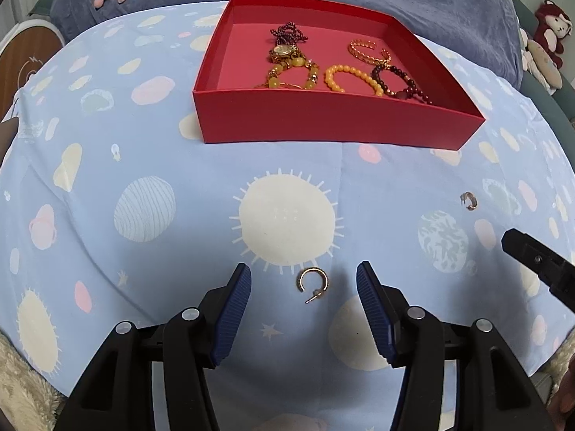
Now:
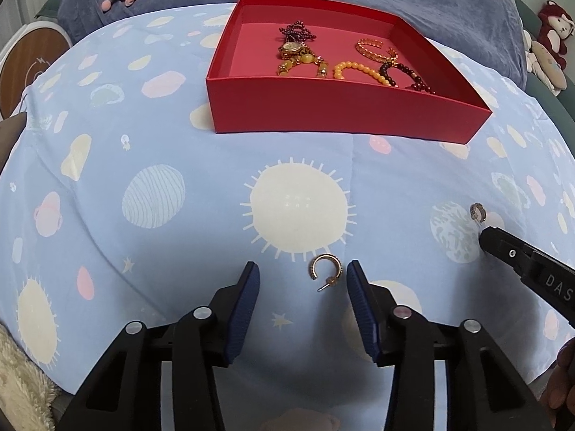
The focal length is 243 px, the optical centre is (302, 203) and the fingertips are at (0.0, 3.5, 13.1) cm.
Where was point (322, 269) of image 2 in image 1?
[310, 282]
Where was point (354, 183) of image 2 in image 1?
[342, 195]
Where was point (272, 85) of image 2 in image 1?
[261, 98]
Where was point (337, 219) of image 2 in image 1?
[324, 232]
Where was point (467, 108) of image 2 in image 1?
[461, 117]
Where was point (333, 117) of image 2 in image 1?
[322, 127]
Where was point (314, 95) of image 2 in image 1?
[303, 107]
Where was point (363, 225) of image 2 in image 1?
[351, 237]
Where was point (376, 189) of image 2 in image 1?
[364, 200]
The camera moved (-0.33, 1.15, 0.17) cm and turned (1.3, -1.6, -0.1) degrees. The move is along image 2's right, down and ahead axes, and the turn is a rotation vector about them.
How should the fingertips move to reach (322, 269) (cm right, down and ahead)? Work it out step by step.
Match in image 1: (310, 282)
Lens distortion: small
Without the rotation = (310, 282) rotated by (-1.3, 1.6, 0.1) degrees = (317, 288)
Disparity in y = 288 - 269 = 19 px
Pixels from centre = 288 - 203 = 85 px
Depth = (focal length * move down - pixels from centre * move ahead) / disparity = (243 * 1.15 - 85 * 0.17) / 19 = (279.45 - 14.45) / 19 = 265 / 19 = 13.9 cm
Right of the camera = (x - centre x) * depth / focal length = (322 - 302) * 13.9 / 243 = 1.1 cm
Down from the camera = (y - centre y) * depth / focal length = (269 - 203) * 13.9 / 243 = 3.8 cm
Offset = (right, down, depth) - fingertips = (1.1, 3.8, 13.9) - (0.0, 3.5, 13.1) = (1.1, 0.3, 0.8) cm
Would closing now pinch that exact spot? maybe
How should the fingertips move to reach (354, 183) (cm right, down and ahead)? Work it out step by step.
Match in image 1: (342, 195)
Lens distortion: small
Without the rotation = (342, 195) rotated by (-1.3, 1.6, 0.1) degrees = (349, 201)
Disparity in y = 201 - 183 = 18 px
Pixels from centre = 201 - 203 = -2 px
Depth = (focal length * move down - pixels from centre * move ahead) / disparity = (243 * 1.15 - (-2) * 0.17) / 18 = (279.45 - (-0.34)) / 18 = 279.79 / 18 = 15.5 cm
Right of the camera = (x - centre x) * depth / focal length = (354 - 302) * 15.5 / 243 = 3.3 cm
Down from the camera = (y - centre y) * depth / focal length = (183 - 203) * 15.5 / 243 = -1.3 cm
Offset = (right, down, depth) - fingertips = (3.3, -1.3, 15.5) - (0.0, 3.5, 13.1) = (3.3, -4.8, 2.4) cm
Would closing now pinch that exact spot? no
